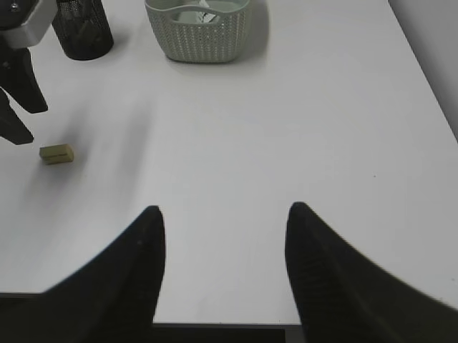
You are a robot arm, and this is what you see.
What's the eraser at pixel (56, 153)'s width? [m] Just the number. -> 0.022
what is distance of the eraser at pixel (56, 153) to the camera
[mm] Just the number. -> 405
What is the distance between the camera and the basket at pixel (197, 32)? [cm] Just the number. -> 47.5
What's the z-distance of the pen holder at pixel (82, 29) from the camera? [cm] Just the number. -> 50.7
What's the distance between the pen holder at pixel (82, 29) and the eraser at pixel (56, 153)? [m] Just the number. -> 0.206
